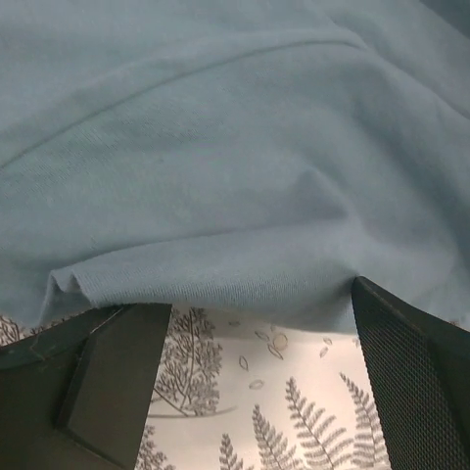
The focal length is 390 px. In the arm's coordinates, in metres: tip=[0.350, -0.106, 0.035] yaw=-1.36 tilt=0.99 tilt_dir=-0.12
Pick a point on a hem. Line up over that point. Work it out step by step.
Hem: pixel (251, 284)
Going straight down, the gripper lands at: (259, 285)
Offset right in the image ~ -0.012 m
Offset up in the image ~ 0.003 m
Image right, in the arm's axes = (cos(yaw), sin(yaw)) = (cos(-1.36), sin(-1.36)) = (0.209, -0.978)
Image up, in the arm's axes = (-sin(yaw), cos(yaw)) = (0.978, 0.209)
Move = offset right * image right + offset up * image up = -0.012 * (0.209, -0.978) + 0.003 * (0.978, 0.209) = (0.000, 0.012) m
New position = tip + move = (0.350, -0.106) + (0.000, 0.012) = (0.350, -0.094) m
Length of the move = sqrt(0.000**2 + 0.012**2) = 0.012 m
Lined up already (within 0.02 m)? 0.012 < 0.02, so yes
